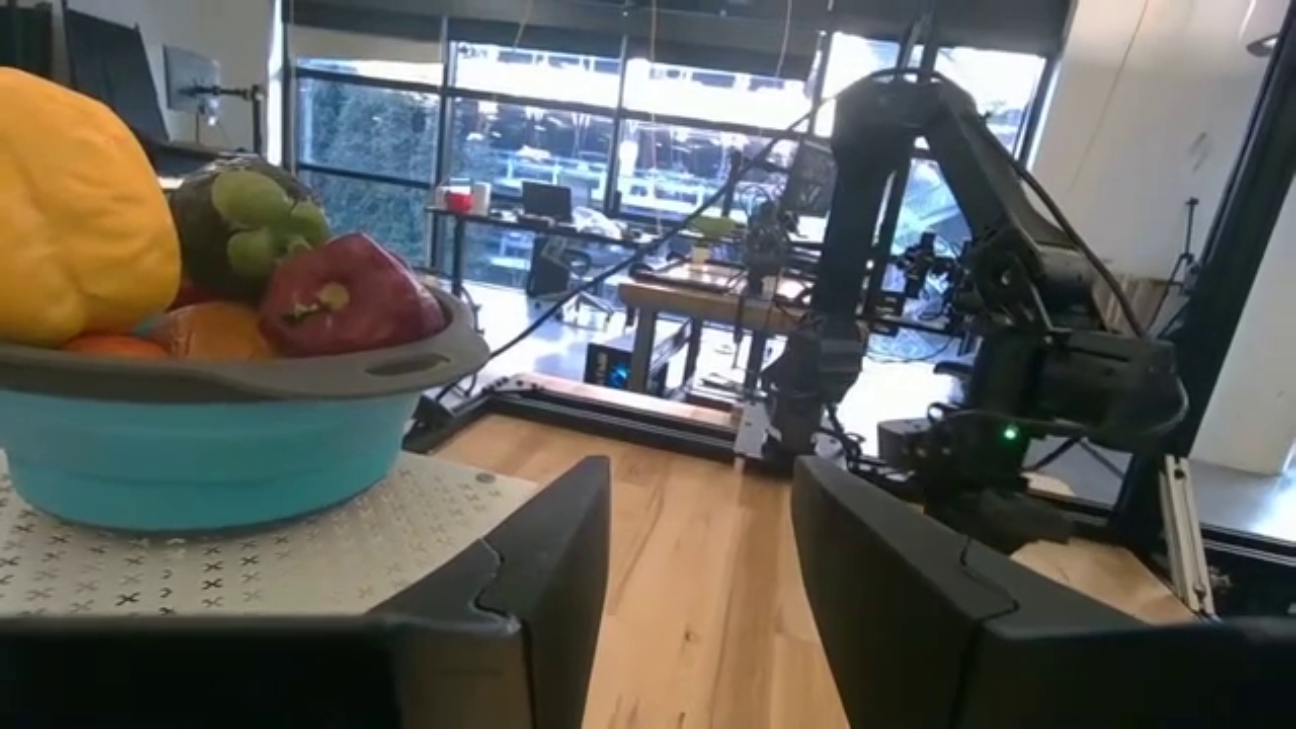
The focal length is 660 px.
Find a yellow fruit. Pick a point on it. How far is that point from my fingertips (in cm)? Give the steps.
Where the fingertips would meet: at (713, 485), depth ≈ 11.0 cm
Yellow fruit: at (88, 229), depth ≈ 20.4 cm
Ahead = object depth - fingertip depth = 20.4 - 11.0 = 9.4 cm
Right of the fingertips ≈ -18.8 cm
Down from the fingertips ≈ -6.4 cm
Total distance = √(ahead² + right² + down²) = √(9.4² + (-18.8)² + (-6.4)²) = 22.0 cm
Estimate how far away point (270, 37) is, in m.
4.262
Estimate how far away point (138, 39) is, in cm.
356.5
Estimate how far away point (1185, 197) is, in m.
3.527
